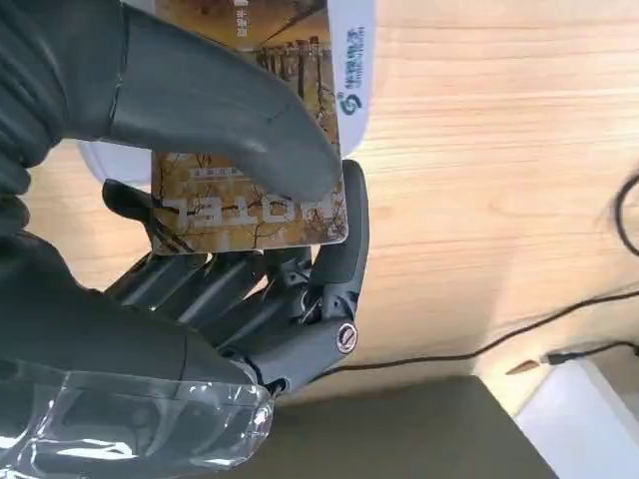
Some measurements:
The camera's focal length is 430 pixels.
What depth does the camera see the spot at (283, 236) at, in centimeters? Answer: About 12.5cm
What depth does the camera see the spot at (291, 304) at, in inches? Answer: About 5.2in
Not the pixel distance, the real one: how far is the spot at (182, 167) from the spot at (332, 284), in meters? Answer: About 0.056m
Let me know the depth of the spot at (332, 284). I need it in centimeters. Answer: About 13.3cm
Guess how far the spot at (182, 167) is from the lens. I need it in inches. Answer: About 4.8in
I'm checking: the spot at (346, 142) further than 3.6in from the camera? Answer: Yes
